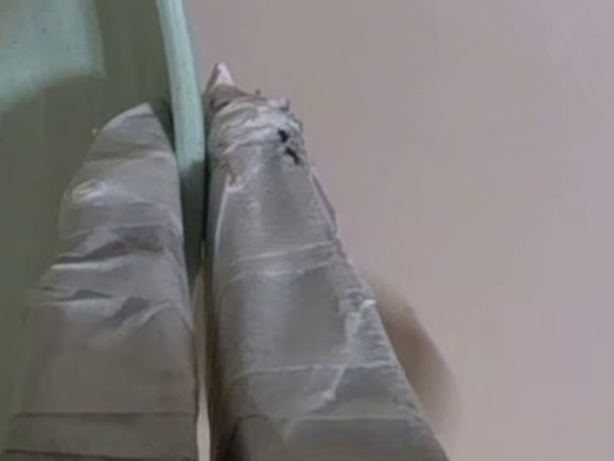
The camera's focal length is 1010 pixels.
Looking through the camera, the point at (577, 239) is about 179 mm away.
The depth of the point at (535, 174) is 174 mm.
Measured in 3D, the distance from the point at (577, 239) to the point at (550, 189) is 10 mm.
